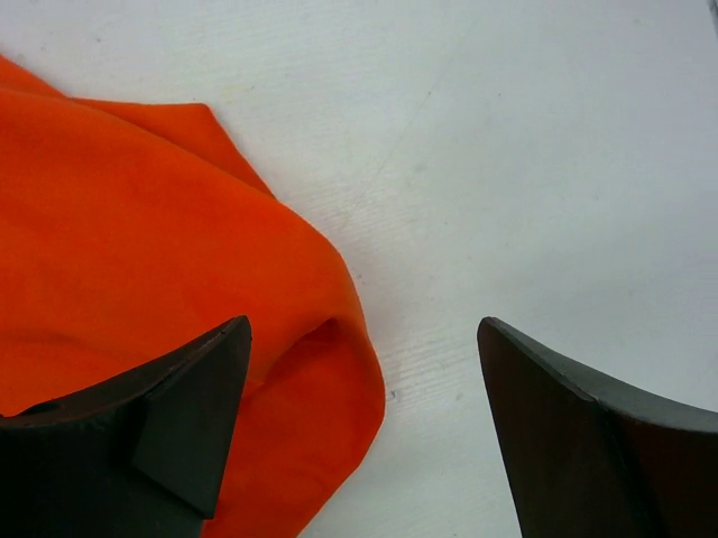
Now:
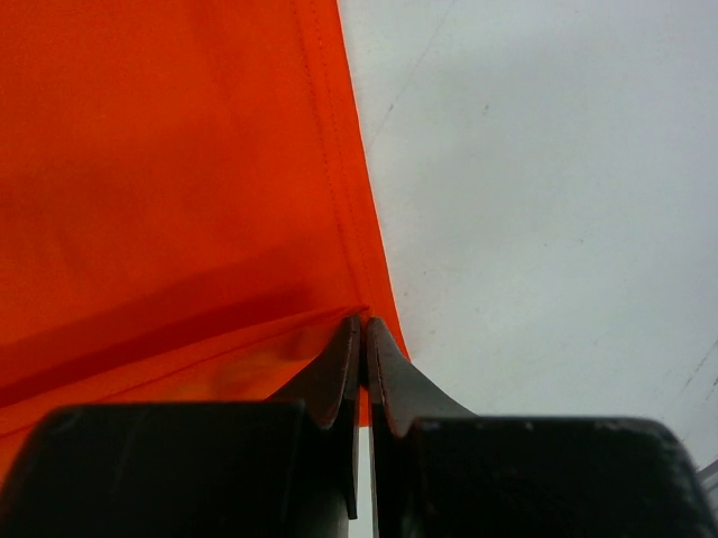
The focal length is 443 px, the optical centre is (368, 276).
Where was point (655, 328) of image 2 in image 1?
[700, 292]
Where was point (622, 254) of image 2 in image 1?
[644, 215]
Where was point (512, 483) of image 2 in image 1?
on the gripper
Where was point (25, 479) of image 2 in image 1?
on the gripper
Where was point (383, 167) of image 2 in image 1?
[427, 130]
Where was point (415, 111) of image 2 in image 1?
[449, 95]
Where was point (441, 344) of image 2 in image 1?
[480, 270]
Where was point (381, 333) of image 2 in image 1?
on the gripper
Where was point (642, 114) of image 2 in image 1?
[638, 103]
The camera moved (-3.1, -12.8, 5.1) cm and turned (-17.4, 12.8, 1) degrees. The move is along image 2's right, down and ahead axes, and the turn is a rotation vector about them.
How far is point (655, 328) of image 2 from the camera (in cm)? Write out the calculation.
In image 1: (700, 292)
Lens distortion: small
Corrected for the turn = (700, 292) rotated by (17.4, -12.8, -1) degrees = (573, 156)
Disparity in y = 156 - 328 = -172 px
Pixels from centre = 156 - 276 = -120 px
Depth = (focal length * move down - pixels from centre * move ahead) / disparity = (443 * (-12.8) - (-120) * 5.1) / (-172) = (-5670.4 - (-612)) / (-172) = -5058.4 / (-172) = 29.4 cm
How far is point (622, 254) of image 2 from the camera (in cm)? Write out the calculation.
In image 1: (644, 215)
Lens distortion: small
Corrected for the turn = (644, 215) rotated by (17.4, -12.8, -1) degrees = (536, 78)
Disparity in y = 78 - 254 = -176 px
Pixels from centre = 78 - 276 = -198 px
Depth = (focal length * move down - pixels from centre * move ahead) / disparity = (443 * (-12.8) - (-198) * 5.1) / (-176) = (-5670.4 - (-1009.8)) / (-176) = -4660.6 / (-176) = 26.5 cm
